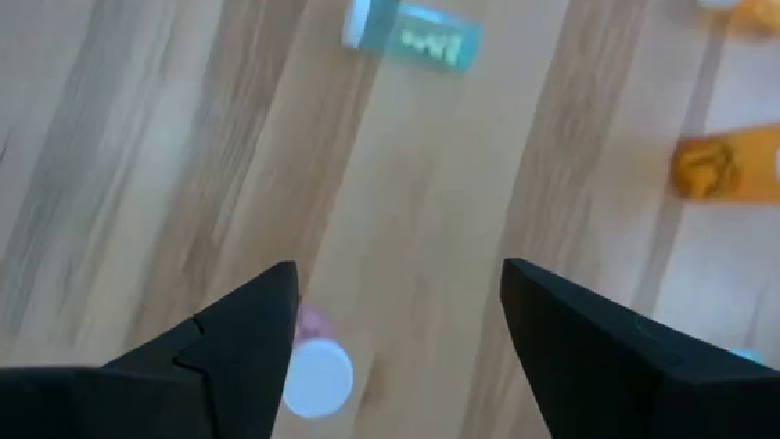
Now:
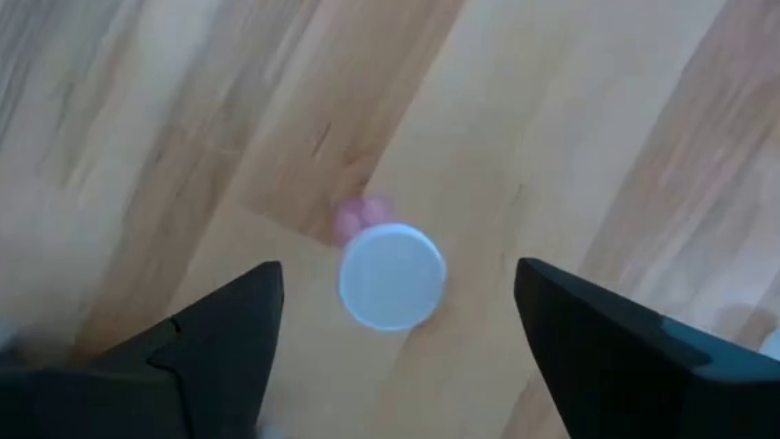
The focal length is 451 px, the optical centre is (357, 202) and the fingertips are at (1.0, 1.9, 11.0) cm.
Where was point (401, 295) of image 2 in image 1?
[324, 391]
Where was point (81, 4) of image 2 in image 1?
[72, 213]
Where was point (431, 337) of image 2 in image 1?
[375, 410]
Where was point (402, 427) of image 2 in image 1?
out of view
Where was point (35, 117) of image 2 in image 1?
[45, 299]
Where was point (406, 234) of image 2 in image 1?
[329, 351]
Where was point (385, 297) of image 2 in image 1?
[314, 394]
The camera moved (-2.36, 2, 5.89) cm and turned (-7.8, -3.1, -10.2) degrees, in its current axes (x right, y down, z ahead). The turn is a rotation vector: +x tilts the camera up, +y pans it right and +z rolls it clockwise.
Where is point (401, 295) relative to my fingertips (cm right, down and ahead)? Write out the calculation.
Same point in image 1: (324, 391)
Lens distortion: small
Corrected for the turn = (324, 391) rotated by (7.8, 3.1, 10.2) degrees = (323, 316)
Shift in x = 323 - 401 = -78 px
Pixels from centre = 323 - 357 = -34 px
Depth = (focal length * move right - pixels from centre * move ahead) / shift = (451 * (-2.36) - (-34) * 5.89) / (-78) = (-1064.36 - (-200.26)) / (-78) = -864.1 / (-78) = 11.1 cm
Right of the camera = (x - centre x) * depth / focal length = (401 - 357) * 11.1 / 451 = 1.1 cm
Down from the camera = (y - centre y) * depth / focal length = (295 - 202) * 11.1 / 451 = 2.3 cm
From the fingertips = (right, down, depth) - fingertips = (1.1, 2.3, 11.1) - (1.0, 1.9, 11.0) = (0.1, 0.4, 0.1) cm
Between the fingers? yes
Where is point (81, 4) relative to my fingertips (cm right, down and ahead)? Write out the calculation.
Same point in image 1: (72, 213)
Lens distortion: small
Corrected for the turn = (72, 213) rotated by (7.8, 3.1, 10.2) degrees = (109, 105)
Shift in y = 105 - 4 = 101 px
Pixels from centre = 105 - 202 = -97 px
Depth = (focal length * move down - pixels from centre * move ahead) / shift = (451 * 2 - (-97) * 5.89) / 101 = (902 - (-571.33)) / 101 = 1473.33 / 101 = 14.6 cm
Right of the camera ≈ -9.1 cm
Down from the camera ≈ -6.5 cm
From the fingertips = (right, down, depth) - fingertips = (-9.1, -6.5, 14.6) - (1.0, 1.9, 11.0) = (-10.1, -8.4, 3.6) cm
Between the fingers? no
